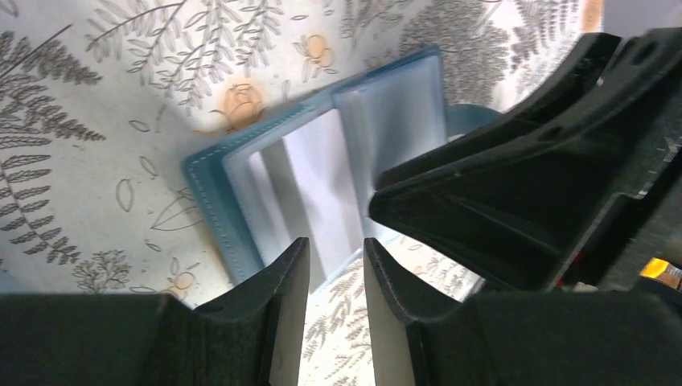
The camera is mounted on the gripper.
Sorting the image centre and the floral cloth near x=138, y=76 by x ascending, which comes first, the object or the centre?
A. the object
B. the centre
A.
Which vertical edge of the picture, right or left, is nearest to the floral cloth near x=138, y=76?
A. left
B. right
A.
